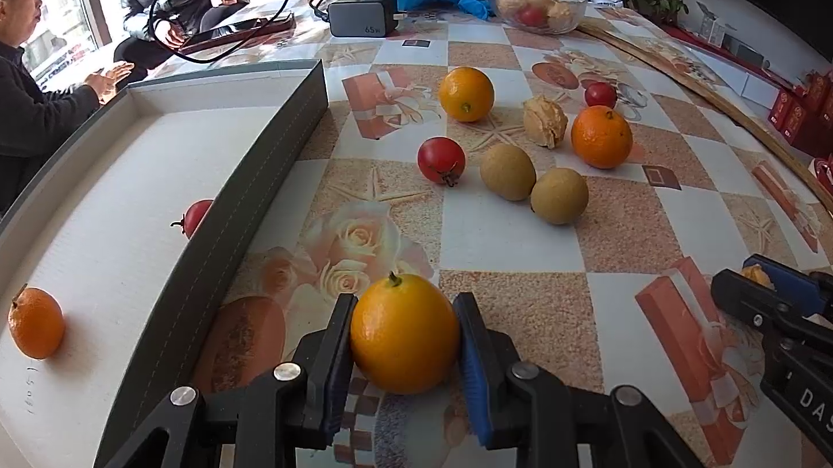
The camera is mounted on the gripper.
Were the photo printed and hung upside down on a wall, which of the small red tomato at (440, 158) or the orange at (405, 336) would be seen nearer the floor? The small red tomato.
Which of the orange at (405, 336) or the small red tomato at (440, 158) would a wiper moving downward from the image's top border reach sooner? The small red tomato.
